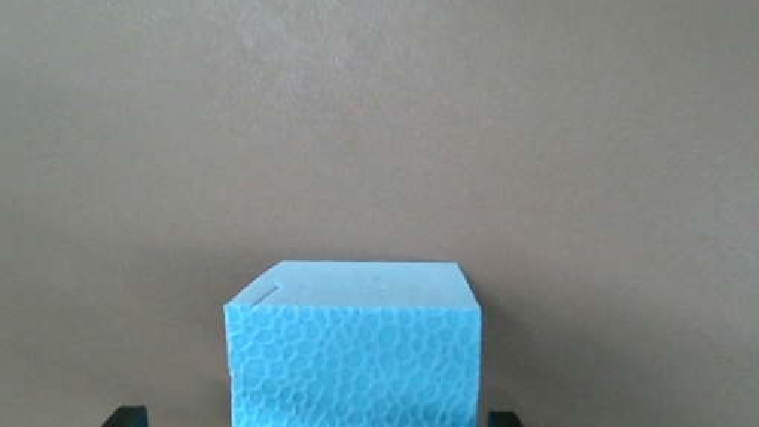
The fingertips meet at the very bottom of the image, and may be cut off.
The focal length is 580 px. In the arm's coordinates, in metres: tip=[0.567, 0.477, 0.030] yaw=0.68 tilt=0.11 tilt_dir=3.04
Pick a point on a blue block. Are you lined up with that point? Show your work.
Blue block: at (356, 405)
Where the gripper would land: (322, 423)
Error right in the picture: about 0.012 m
Error up in the picture: about 0.016 m
Picture right, in the arm's axes = (cos(yaw), sin(yaw)) = (cos(0.68), sin(0.68)) = (0.778, 0.629)
Picture up, in the arm's axes = (-sin(yaw), cos(yaw)) = (-0.629, 0.778)
Move = error right * picture right + error up * picture up = 0.012 * (0.778, 0.629) + 0.016 * (-0.629, 0.778) = (-0.001, 0.020) m
Goal = tip + move = (0.567, 0.477) + (-0.001, 0.020) = (0.566, 0.497) m
Length of the move = sqrt((-0.001)^2 + 0.020^2) = 0.02002 m
Lined up (within 0.02 m)? 0.02002 >= 0.02, so no
